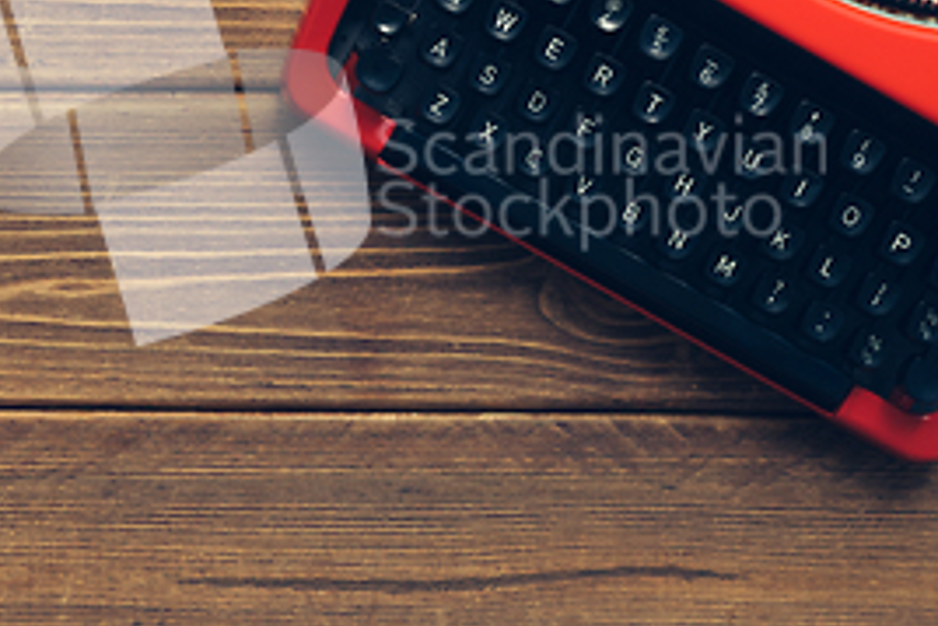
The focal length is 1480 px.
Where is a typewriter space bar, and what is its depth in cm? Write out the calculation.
Pixel: (631, 278)
Edge pixels: (390, 145), (845, 396)
Apparent span = sqrt((845 - 390)^2 + (396 - 145)^2) = 520 px
True span: about 17.0 cm
Distance from the camera = focal length * true span / apparent span = 1480 * 17.0 / 520 = 48.4 cm
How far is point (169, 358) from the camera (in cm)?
51.9
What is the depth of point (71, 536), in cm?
51.7
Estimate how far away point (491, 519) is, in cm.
51.8
